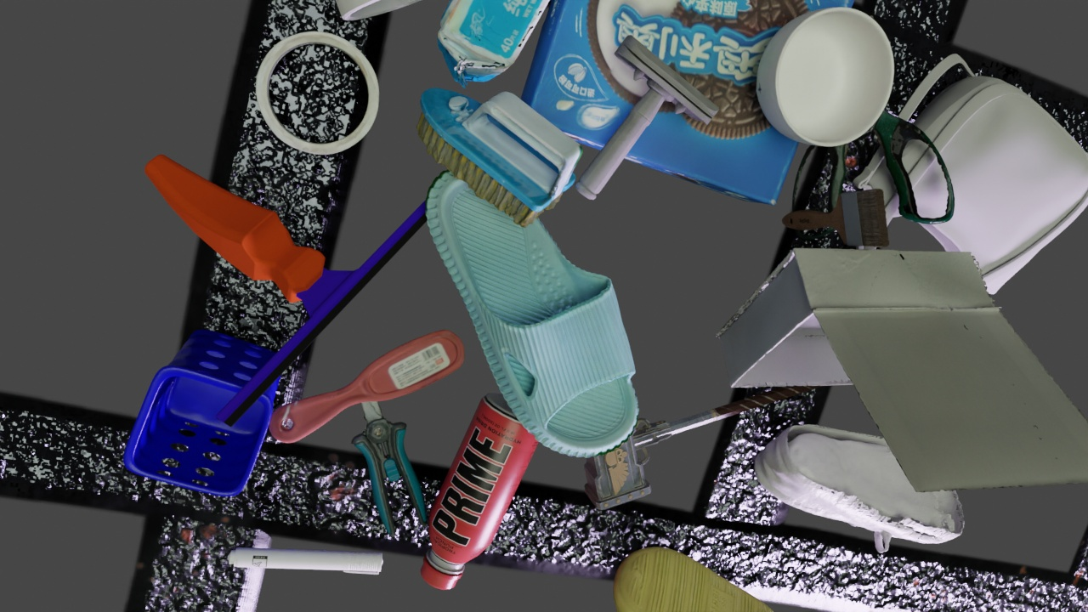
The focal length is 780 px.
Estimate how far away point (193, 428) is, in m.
0.56
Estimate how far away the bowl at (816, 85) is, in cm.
62.0
